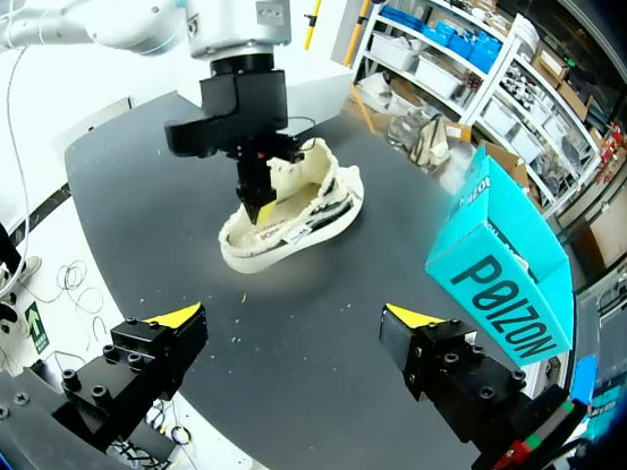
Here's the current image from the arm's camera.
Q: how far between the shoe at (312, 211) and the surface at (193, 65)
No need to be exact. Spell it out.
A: forty-six centimetres
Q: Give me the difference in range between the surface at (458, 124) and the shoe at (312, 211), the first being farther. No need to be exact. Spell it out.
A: one hundred thirty-two centimetres
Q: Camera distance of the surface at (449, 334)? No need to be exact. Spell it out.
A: seven centimetres
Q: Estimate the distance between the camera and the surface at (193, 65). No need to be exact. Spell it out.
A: forty centimetres
